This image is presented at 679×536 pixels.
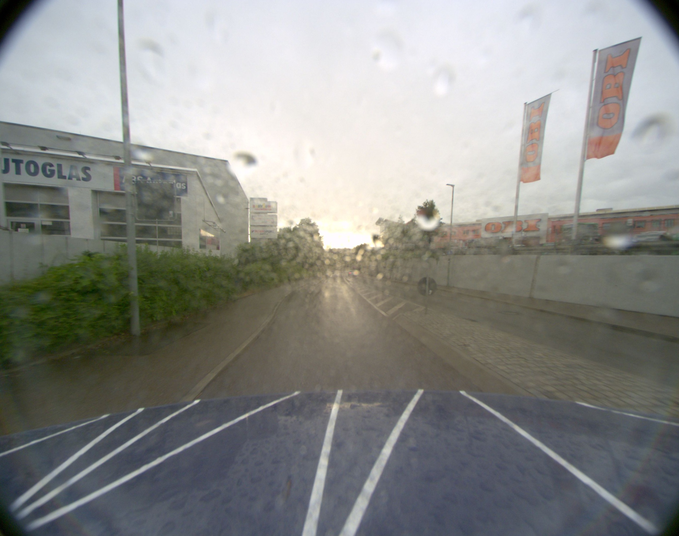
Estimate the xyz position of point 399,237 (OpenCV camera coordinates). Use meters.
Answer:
(9.34, -5.20, 37.82)

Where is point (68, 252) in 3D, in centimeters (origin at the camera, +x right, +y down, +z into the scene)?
(-554, -38, 485)

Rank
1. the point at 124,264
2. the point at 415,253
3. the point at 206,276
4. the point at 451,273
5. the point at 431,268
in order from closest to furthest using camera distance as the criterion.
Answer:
the point at 124,264
the point at 206,276
the point at 451,273
the point at 431,268
the point at 415,253

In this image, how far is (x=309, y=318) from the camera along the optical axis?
8.52 metres

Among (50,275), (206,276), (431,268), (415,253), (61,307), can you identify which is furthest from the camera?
(415,253)

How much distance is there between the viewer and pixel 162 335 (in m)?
5.98

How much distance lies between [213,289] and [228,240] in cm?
1892

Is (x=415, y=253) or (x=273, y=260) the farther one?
(x=415, y=253)

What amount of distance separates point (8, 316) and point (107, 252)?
3.16m

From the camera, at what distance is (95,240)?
1029 centimetres

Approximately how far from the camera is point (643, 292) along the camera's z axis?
25.9 feet

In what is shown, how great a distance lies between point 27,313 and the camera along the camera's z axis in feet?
11.3

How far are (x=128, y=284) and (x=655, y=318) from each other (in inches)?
575

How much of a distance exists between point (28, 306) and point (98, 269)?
4.33 feet

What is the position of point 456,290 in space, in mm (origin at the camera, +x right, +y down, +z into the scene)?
(7984, 1391, 16479)

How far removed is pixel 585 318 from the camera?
25.4 feet

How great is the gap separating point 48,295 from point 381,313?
327 inches

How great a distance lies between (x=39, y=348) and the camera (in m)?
3.60

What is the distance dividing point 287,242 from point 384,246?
23.4 m

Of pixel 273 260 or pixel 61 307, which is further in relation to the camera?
pixel 273 260

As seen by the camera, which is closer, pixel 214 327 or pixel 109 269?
pixel 109 269

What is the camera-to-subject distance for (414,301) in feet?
40.5

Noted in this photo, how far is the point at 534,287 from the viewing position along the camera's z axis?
1181 cm
